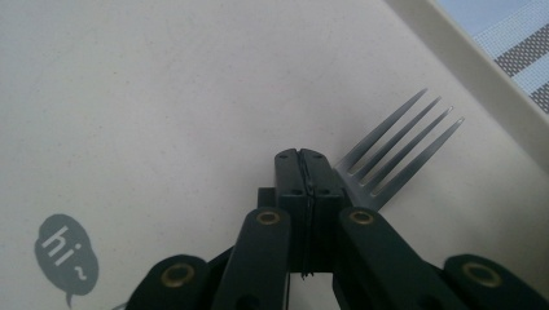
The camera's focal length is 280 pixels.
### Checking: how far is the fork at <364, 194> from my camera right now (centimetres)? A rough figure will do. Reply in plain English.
The fork at <364, 194> is at a depth of 9 cm.

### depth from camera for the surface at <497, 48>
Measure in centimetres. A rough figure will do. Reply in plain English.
Seen from the camera, the surface at <497, 48> lies at a depth of 14 cm.

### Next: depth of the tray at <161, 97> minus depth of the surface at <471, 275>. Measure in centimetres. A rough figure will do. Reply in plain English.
The difference in camera distance, the tray at <161, 97> minus the surface at <471, 275>, is 7 cm.

